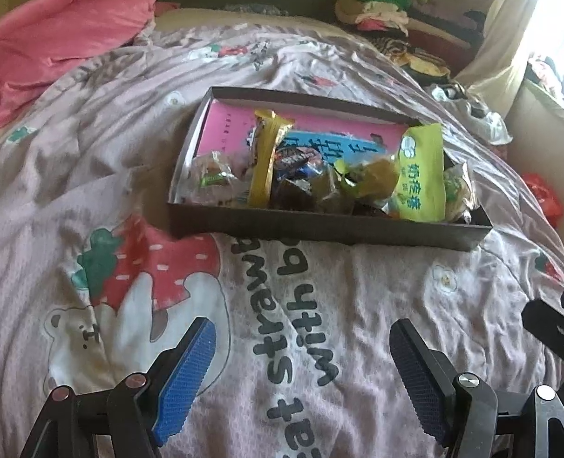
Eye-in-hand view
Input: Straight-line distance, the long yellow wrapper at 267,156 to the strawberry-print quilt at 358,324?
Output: 14.6 cm
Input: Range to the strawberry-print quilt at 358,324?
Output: 19.1 cm
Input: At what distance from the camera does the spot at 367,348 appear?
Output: 17.9 cm
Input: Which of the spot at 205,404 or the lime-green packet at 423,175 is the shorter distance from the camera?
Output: the spot at 205,404
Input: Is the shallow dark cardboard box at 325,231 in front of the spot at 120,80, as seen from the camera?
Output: yep
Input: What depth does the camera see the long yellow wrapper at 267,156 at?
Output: 22.7 cm
